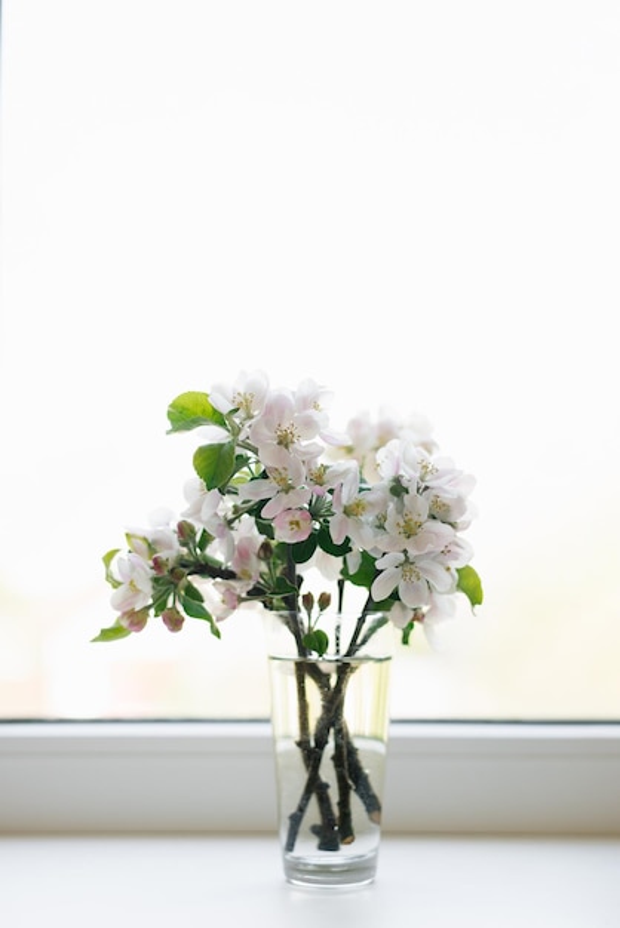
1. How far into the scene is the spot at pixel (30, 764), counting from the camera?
About 119.9 cm.
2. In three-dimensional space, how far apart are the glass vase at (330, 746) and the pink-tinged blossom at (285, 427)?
About 18.7 cm.
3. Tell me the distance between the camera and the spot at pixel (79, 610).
About 126.1 cm.
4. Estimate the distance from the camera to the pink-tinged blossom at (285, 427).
About 99.4 cm.
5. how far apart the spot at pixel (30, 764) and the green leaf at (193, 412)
About 31.9 cm.
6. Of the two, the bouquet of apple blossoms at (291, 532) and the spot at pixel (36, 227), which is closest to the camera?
The bouquet of apple blossoms at (291, 532).
